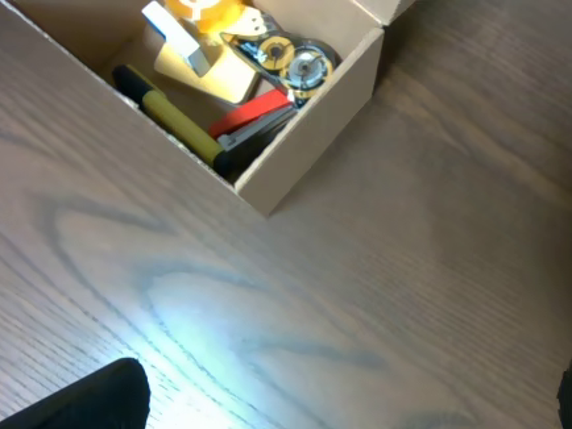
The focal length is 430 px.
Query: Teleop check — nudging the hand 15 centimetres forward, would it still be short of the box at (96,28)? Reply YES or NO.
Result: YES
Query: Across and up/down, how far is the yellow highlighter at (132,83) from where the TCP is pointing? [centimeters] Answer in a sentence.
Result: You'd go 16.9 centimetres to the left and 4.2 centimetres up.
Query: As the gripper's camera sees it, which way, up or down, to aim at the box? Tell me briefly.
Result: Up, in its own frame.
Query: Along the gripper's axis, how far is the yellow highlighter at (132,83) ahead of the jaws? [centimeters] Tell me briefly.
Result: 27.3 centimetres ahead.
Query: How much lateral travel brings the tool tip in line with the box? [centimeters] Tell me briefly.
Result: Looks like 19.4 centimetres to the left.
